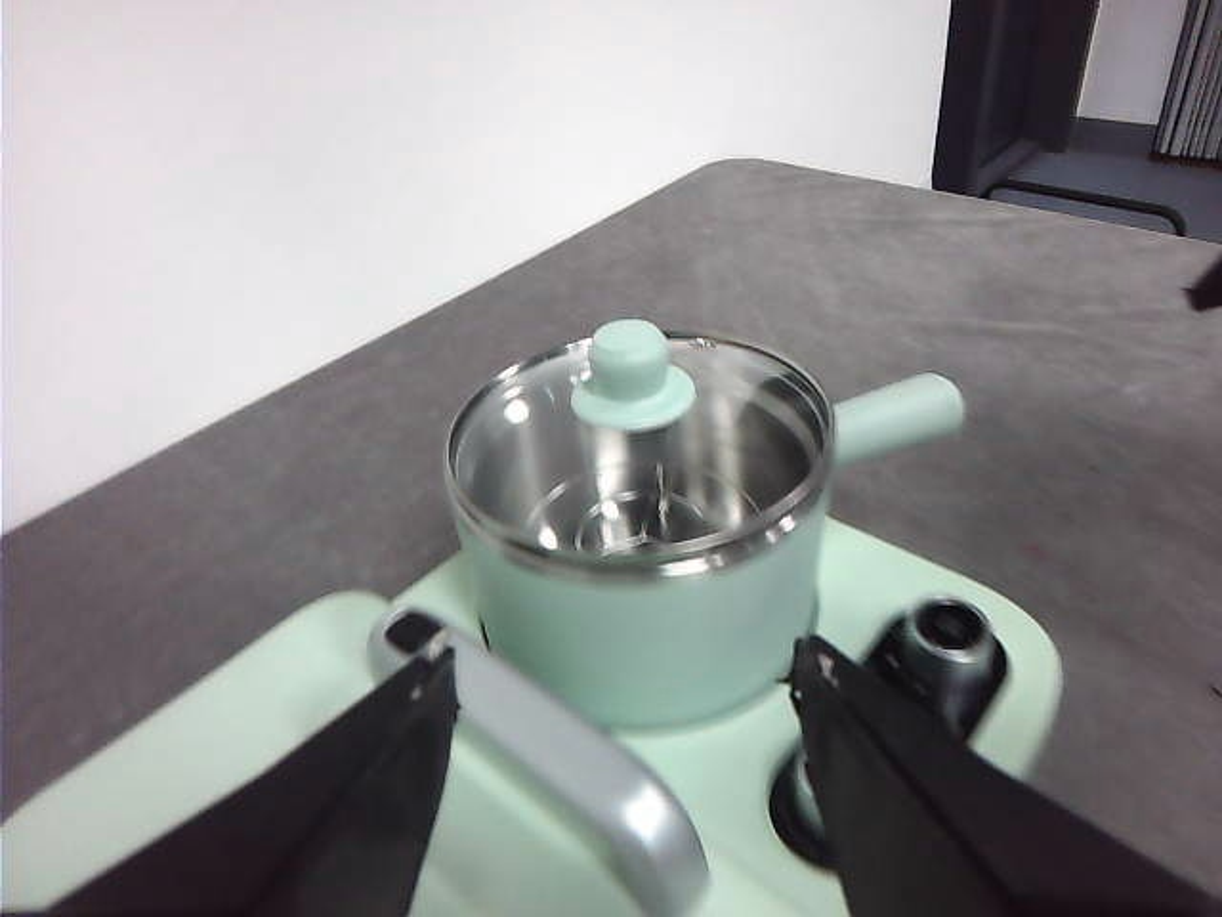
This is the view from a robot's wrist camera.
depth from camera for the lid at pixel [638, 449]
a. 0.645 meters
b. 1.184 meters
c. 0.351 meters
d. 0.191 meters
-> c.
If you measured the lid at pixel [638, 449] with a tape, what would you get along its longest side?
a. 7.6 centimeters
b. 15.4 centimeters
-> b.
